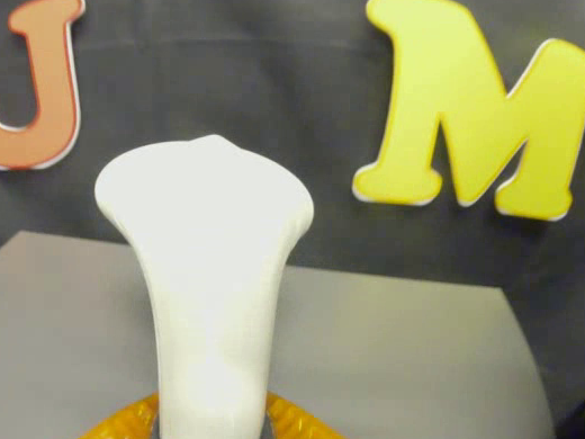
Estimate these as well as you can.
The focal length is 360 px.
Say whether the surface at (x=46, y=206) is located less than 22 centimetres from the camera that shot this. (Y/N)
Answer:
N
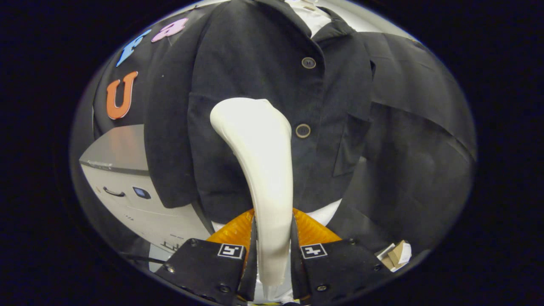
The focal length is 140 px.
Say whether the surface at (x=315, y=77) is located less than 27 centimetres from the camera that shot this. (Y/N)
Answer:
Y
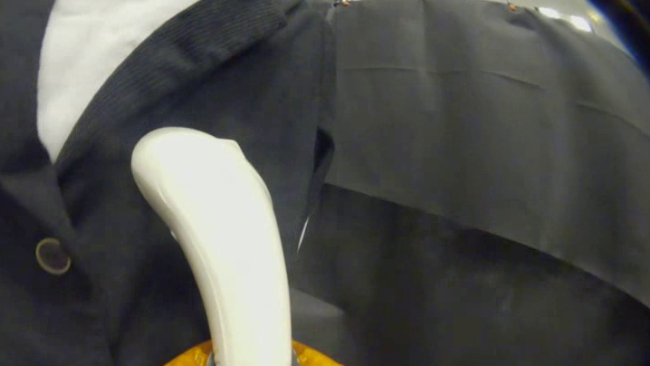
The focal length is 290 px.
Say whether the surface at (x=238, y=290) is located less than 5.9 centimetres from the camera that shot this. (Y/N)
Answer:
N
